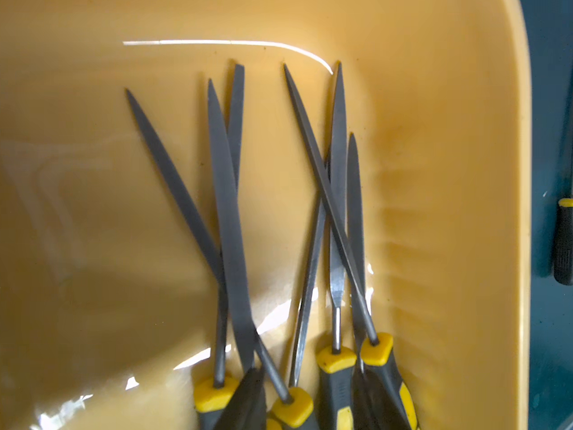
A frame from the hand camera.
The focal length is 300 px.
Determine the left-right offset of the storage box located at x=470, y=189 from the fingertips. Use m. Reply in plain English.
Lining my fingers up with the storage box located at x=470, y=189 takes a sideways move of 0.050 meters to the right.

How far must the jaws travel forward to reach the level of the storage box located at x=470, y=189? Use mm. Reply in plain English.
Only counting the approach direction, the storage box located at x=470, y=189 is forward of the fingertip plane by 29 millimeters.

